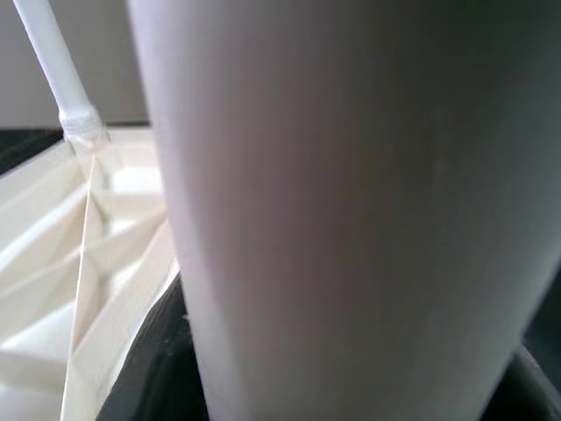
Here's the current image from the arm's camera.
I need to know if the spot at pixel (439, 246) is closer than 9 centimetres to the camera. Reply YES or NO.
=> YES
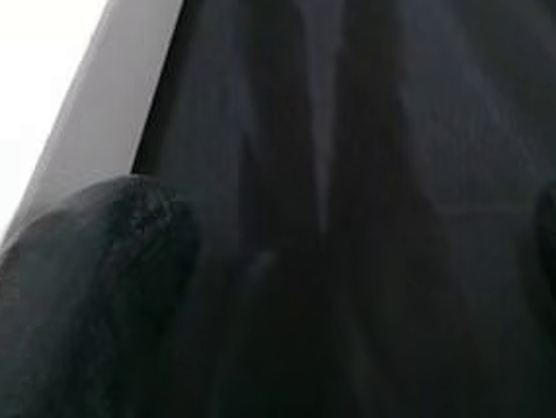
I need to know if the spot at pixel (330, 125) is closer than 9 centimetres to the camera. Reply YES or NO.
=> NO
